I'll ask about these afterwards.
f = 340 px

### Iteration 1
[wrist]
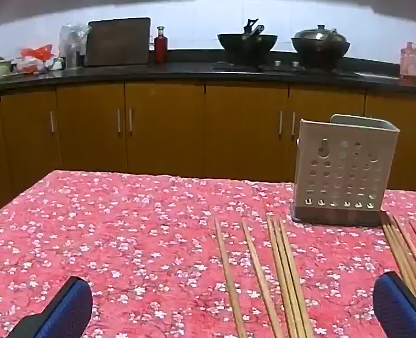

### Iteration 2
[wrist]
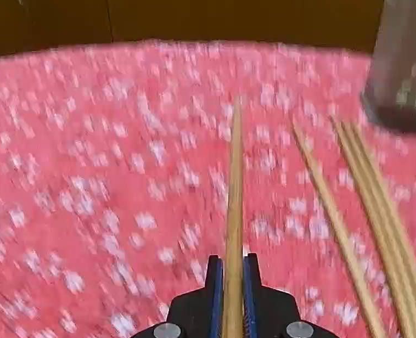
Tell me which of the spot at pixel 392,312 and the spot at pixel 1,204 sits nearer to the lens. the spot at pixel 392,312
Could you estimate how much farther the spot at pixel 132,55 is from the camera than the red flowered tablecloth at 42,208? 0.15 m
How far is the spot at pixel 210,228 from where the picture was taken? 0.19 m
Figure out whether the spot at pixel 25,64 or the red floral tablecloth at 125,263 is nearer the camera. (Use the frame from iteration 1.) the red floral tablecloth at 125,263
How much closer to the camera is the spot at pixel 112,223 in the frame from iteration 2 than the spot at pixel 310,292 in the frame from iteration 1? 0.12 m
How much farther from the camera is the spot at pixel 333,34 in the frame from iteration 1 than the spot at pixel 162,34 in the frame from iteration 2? 0.25 m
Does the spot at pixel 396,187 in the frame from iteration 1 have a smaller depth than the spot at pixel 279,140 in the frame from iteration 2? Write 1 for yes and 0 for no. 0
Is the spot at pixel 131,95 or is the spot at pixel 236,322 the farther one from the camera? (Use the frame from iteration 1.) the spot at pixel 131,95
